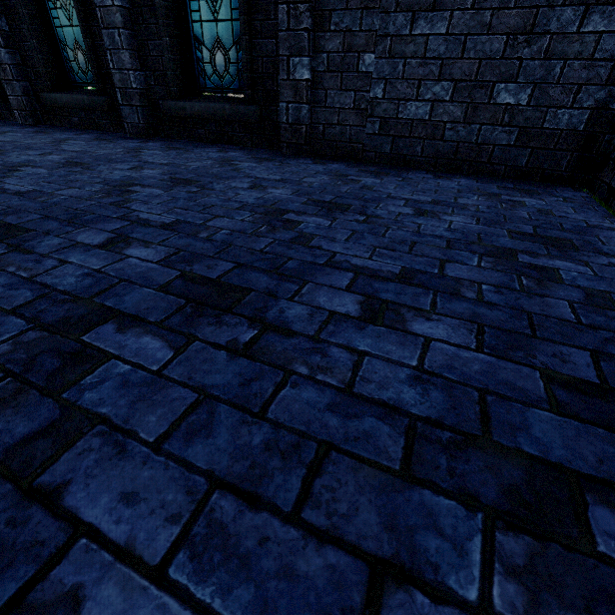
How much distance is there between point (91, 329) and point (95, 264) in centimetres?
58

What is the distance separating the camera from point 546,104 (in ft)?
10.7

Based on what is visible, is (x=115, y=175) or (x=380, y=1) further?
(x=380, y=1)

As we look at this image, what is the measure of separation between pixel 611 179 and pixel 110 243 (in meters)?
4.12

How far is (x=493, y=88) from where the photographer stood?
3355mm

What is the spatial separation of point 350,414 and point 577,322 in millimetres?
1087

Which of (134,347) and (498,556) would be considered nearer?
(498,556)

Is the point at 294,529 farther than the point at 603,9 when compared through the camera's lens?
No

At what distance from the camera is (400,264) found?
5.56 ft

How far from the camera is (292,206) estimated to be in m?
2.49

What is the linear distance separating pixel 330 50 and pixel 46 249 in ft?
12.6

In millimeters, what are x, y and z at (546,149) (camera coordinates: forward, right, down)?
(3428, 2591, -1715)

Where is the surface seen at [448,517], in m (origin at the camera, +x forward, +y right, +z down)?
(0.68, 0.30, 0.45)

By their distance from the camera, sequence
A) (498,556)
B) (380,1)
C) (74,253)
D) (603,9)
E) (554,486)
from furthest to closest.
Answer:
(380,1), (603,9), (74,253), (554,486), (498,556)

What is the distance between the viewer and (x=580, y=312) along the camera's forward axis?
1358 mm

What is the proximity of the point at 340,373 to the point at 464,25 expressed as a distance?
406cm

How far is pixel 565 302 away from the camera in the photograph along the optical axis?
4.69 ft

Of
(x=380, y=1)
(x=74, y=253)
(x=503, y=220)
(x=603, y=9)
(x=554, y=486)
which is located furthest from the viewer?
(x=380, y=1)

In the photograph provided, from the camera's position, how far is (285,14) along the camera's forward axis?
3.73m

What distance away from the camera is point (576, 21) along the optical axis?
290cm

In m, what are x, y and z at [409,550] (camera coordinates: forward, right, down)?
(0.63, 0.20, 0.48)

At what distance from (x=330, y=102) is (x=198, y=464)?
176 inches

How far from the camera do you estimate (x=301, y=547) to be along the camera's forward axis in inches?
24.7
